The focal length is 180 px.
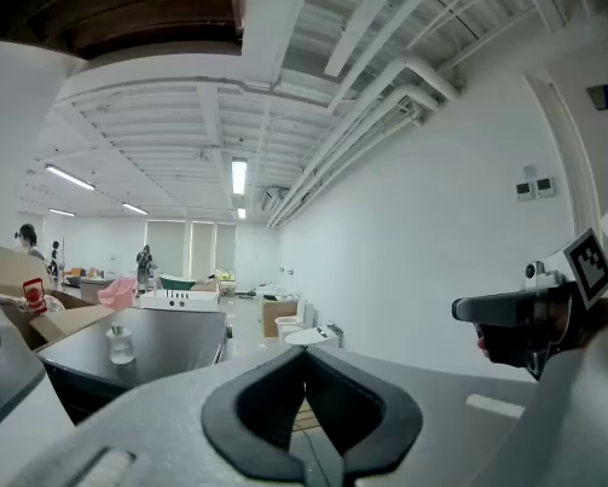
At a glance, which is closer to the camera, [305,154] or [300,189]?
[305,154]

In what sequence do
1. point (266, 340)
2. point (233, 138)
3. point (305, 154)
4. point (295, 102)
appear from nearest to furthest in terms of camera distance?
1. point (295, 102)
2. point (233, 138)
3. point (305, 154)
4. point (266, 340)

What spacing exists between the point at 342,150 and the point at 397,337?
6.207 feet

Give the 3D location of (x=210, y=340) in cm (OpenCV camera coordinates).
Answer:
(-30.8, 31.5, 51.5)

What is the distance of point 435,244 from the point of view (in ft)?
3.76

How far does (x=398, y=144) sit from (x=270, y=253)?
411.7cm

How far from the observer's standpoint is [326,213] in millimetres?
2897

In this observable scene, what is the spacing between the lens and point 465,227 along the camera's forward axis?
0.94m

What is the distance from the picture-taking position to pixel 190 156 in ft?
8.28

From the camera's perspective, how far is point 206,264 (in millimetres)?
4708

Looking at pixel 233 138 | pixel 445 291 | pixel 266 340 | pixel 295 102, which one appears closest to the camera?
pixel 445 291

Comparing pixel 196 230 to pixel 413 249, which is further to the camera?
pixel 196 230

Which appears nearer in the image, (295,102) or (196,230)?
(295,102)

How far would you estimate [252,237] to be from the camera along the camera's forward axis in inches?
193.93

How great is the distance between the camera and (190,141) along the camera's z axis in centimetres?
208.0

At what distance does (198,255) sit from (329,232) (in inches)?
150.99

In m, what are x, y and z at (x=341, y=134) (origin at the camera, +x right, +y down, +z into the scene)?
(0.348, -1.023, 1.579)

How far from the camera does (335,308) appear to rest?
2357 millimetres

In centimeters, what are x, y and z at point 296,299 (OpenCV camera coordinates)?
(-13.4, 102.8, 326.9)

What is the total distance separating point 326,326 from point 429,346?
4.701 ft

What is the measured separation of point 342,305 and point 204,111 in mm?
2596

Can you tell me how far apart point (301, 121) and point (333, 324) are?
2572 mm

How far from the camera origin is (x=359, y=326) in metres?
1.84
